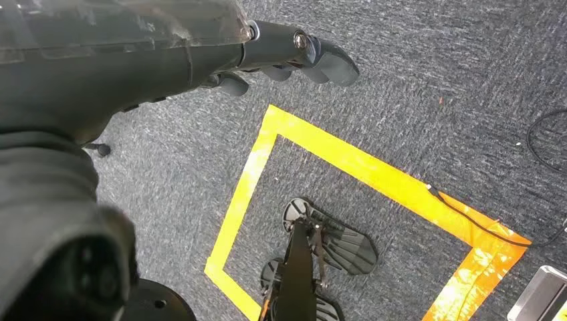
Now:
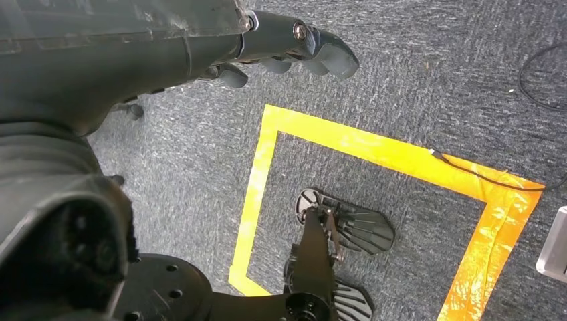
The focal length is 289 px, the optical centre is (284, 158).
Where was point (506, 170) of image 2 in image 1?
[497, 220]
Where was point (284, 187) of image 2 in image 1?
[275, 191]
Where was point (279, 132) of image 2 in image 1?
[279, 136]
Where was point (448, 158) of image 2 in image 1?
[444, 197]
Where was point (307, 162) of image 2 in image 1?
[302, 171]
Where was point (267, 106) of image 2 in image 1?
[270, 106]
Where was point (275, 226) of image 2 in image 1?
[259, 227]
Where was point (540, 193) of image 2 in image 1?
[526, 248]
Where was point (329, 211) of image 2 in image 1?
[317, 227]
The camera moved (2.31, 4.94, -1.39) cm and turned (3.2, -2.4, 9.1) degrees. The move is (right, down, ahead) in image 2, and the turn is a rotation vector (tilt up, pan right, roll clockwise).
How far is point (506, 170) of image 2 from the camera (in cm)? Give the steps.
Match in image 1: (497, 220)
Lens distortion: small
With the camera's turn undone = (497, 220) rotated by (-3.2, 2.4, -9.1) degrees = (528, 202)
Parallax in y = 202 − 170 = 32 px
Pixels from centre = 202 − 158 = 44 px
Depth = (focal length × move down − pixels from centre × move ahead) ÷ parallax = (289 × 4.94 − 44 × (-1.39)) ÷ 32 = (1427.66 − (-61.16)) ÷ 32 = 1488.82 ÷ 32 = 46.5 cm
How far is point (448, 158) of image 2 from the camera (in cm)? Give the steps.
Match in image 1: (444, 197)
Lens distortion: small
With the camera's turn undone = (444, 197) rotated by (-3.2, 2.4, -9.1) degrees = (467, 187)
Parallax in y = 187 − 158 = 29 px
Pixels from centre = 187 − 158 = 29 px
Depth = (focal length × move down − pixels from centre × move ahead) ÷ parallax = (289 × 4.94 − 29 × (-1.39)) ÷ 29 = (1427.66 − (-40.31)) ÷ 29 = 1467.97 ÷ 29 = 50.6 cm
